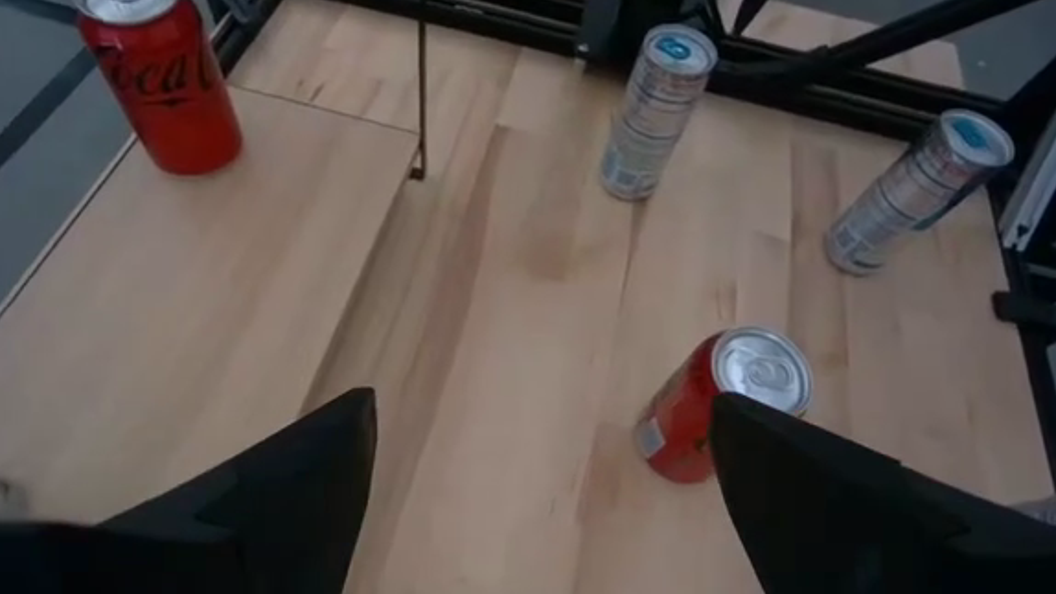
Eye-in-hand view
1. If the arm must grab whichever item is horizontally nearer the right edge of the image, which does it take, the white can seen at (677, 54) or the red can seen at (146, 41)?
the white can
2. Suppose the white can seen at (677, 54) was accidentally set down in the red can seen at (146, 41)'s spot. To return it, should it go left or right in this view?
right
